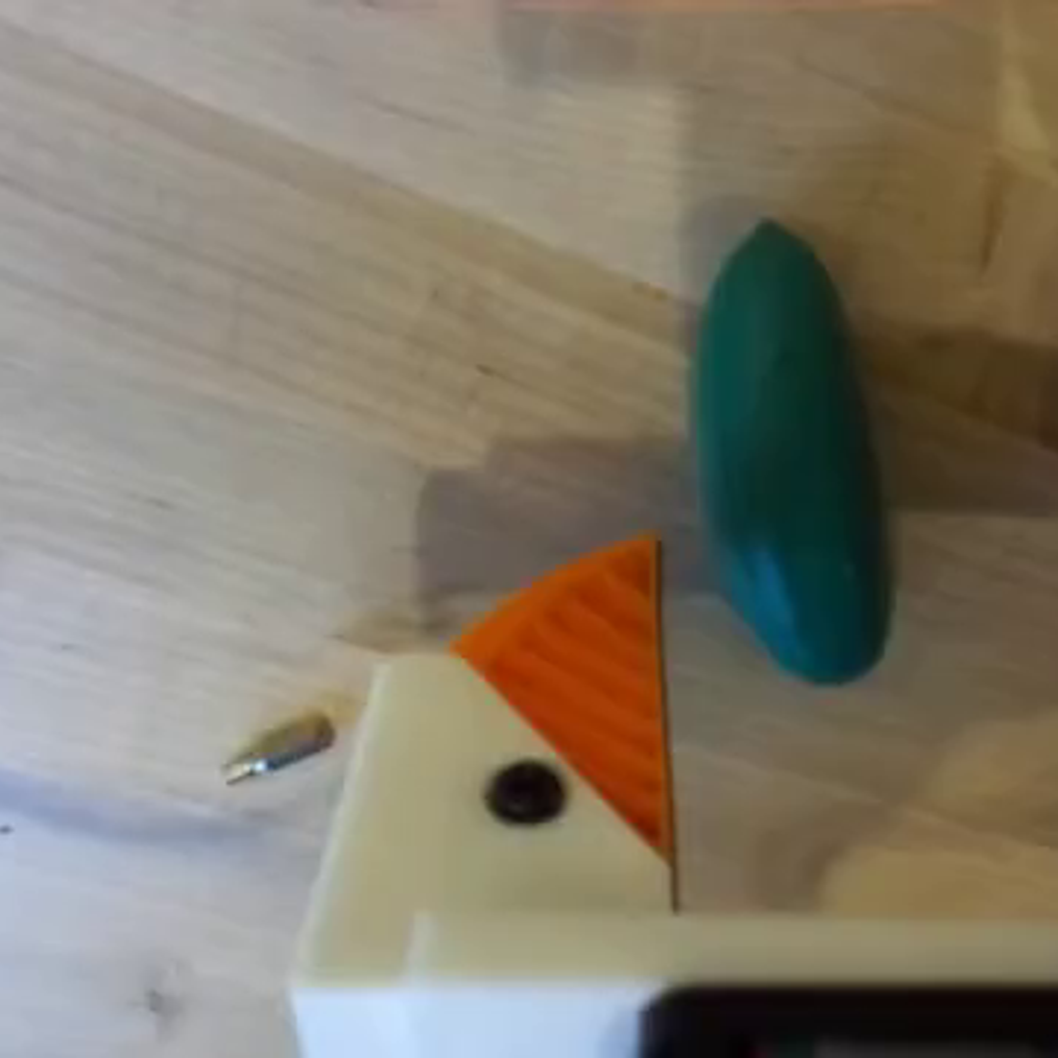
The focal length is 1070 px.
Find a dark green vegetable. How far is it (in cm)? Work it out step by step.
Position in the image: (780, 421)
Edge pixels: (747, 239), (820, 679)
Apparent size = sqrt((820 - 747)**2 + (679 - 239)**2) = 446 px
Actual size ~ 8.5 cm
Depth = focal length * actual size / apparent size = 1070 * 8.5 / 446 = 20.4 cm
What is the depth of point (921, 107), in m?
0.20
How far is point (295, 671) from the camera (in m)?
0.23
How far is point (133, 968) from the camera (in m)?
0.25
